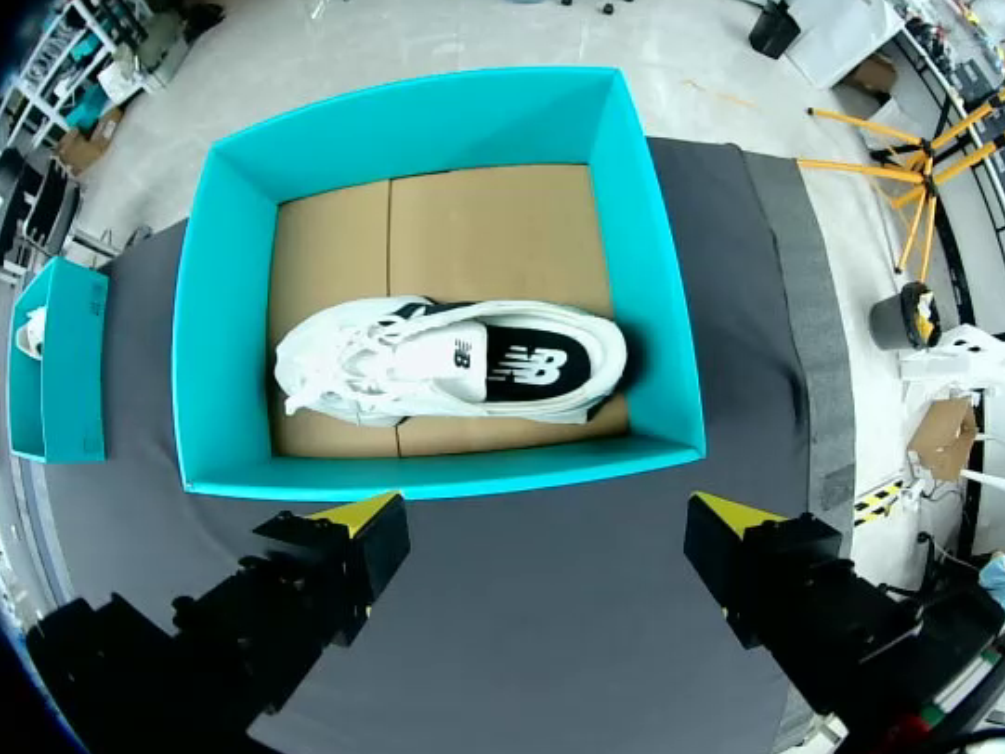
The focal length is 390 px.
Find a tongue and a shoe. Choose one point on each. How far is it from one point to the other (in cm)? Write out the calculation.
Tongue: pixel (448, 355), depth: about 25.5 cm
Shoe: pixel (368, 363), depth: about 25.5 cm
Offset in the image plane: about 6.0 cm
Depth offset = 25.5 - 25.5 = 0.0 cm
Total distance = sqrt(offset in the image plane^2 + depth offset^2) = sqrt(6.0^2 + 0.0^2) = 6.0 cm
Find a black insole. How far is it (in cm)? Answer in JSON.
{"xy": [534, 364], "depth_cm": 30.2}
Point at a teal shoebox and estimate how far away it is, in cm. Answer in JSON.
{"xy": [550, 114], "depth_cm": 29.5}
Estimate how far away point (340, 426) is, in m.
0.326
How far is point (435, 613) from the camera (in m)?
0.315
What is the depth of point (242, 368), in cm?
28.2
